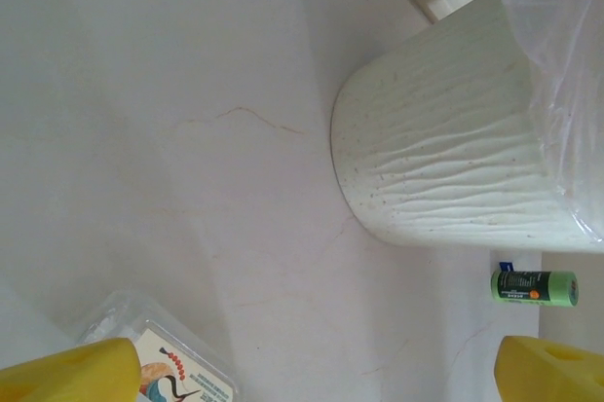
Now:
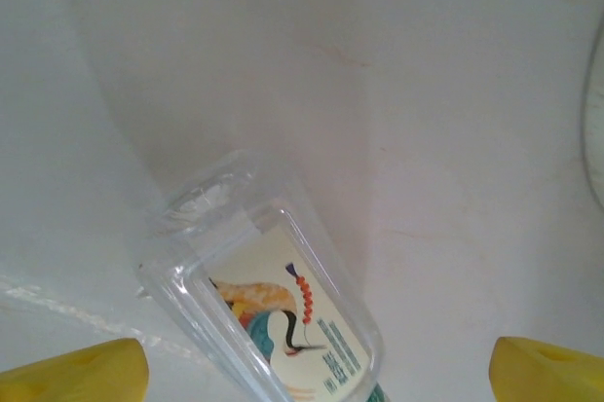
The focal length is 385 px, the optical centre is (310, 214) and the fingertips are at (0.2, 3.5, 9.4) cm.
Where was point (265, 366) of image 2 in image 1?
out of view
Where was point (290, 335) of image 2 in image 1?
[175, 390]
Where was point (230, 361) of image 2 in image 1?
out of view
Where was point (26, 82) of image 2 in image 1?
out of view
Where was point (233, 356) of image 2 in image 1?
out of view
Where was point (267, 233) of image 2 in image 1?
[143, 334]
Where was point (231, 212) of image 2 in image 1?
[119, 330]
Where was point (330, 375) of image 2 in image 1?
out of view
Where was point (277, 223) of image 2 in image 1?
[147, 328]
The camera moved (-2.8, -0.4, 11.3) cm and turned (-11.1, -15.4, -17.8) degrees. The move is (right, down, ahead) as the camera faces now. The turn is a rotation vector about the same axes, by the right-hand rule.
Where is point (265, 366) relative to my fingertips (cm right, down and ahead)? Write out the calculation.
In image 1: out of view, so can't triangulate
Estimated depth ≈ 12.4 cm
Right of the camera = (x - centre x) · depth / focal length = (265 - 310) · 12.4 / 385 = -1.4 cm
Down from the camera = (y - centre y) · depth / focal length = (366 - 214) · 12.4 / 385 = 4.9 cm
From the fingertips = (right, down, depth) - fingertips = (-1.4, 4.9, 12.4) - (0.2, 3.5, 9.4) = (-1.6, 1.4, 3.0) cm
Between the fingers? no
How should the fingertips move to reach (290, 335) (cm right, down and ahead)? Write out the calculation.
In image 1: (175, 390)
Lens distortion: small
Corrected for the turn = (175, 390) rotated by (11.1, 15.4, 17.8) degrees = (256, 271)
Parallax in y = 271 - 335 = -64 px
Pixels from centre = 271 - 214 = 57 px
Depth = (focal length · move down - pixels from centre · move ahead) / parallax = (385 · (-0.4) - 57 · 11.3) / (-64) = (-154 - 644.1) / (-64) = -798.1 / (-64) = 12.5 cm
Right of the camera = (x - centre x) · depth / focal length = (290 - 310) · 12.5 / 385 = -0.6 cm
Down from the camera = (y - centre y) · depth / focal length = (335 - 214) · 12.5 / 385 = 3.9 cm
From the fingertips = (right, down, depth) - fingertips = (-0.6, 3.9, 12.5) - (0.2, 3.5, 9.4) = (-0.8, 0.4, 3.1) cm
Between the fingers? no
